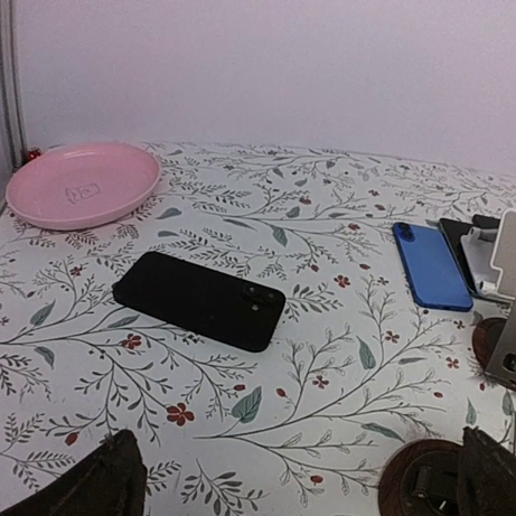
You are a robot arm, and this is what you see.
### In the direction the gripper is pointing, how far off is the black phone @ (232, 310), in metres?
approx. 0.208 m

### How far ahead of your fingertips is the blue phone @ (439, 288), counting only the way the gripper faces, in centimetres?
approx. 28.2 cm

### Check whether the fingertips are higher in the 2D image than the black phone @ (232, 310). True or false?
false

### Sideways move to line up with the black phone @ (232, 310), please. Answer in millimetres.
left by 58 mm

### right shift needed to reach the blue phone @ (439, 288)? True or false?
true

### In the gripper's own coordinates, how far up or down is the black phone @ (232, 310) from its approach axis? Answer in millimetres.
down by 86 mm

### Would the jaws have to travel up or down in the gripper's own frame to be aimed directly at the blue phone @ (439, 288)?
down

